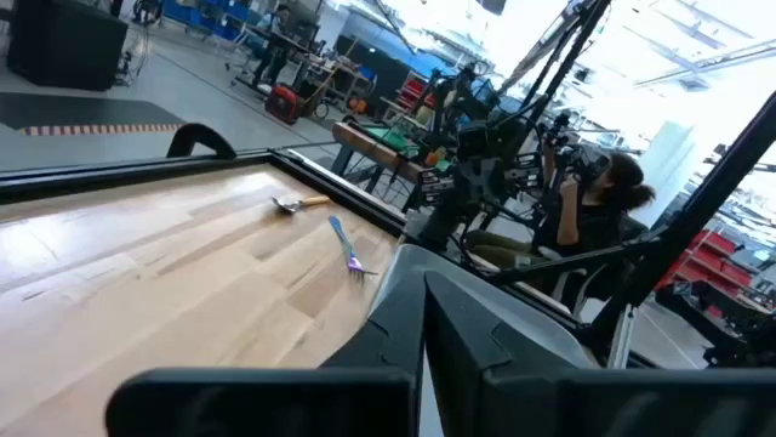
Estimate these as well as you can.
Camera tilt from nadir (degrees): 72
